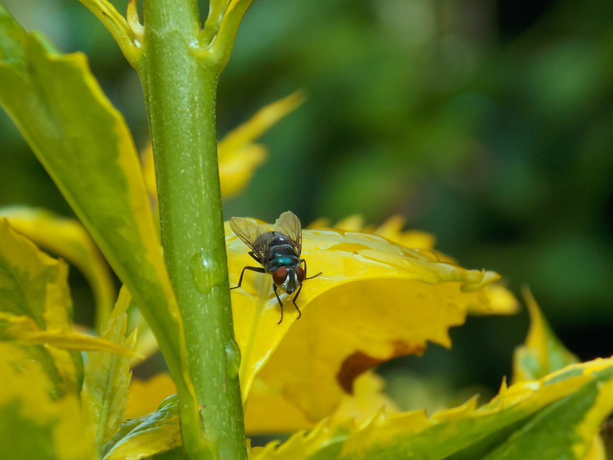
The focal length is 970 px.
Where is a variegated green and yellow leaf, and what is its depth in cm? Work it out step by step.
Position in the image: (346, 313)
Edge pixels: (239, 344), (496, 274)
Size in pixels = sqrt((496 - 239)**2 + (344 - 274)**2) = 266 px
Actual size ~ 2.6 cm
Distance from the camera = focal length * actual size / size in pixels = 970 * 2.6 / 266 = 9.5 cm
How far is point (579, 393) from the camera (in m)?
0.080
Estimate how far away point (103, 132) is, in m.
0.068
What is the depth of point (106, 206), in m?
0.071
